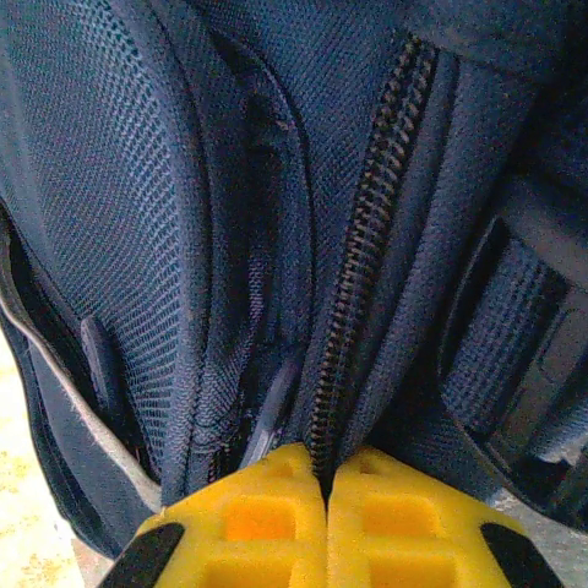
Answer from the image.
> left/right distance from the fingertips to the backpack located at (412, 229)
right: 0.4 inches
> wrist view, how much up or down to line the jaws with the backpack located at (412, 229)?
up: 2.0 inches
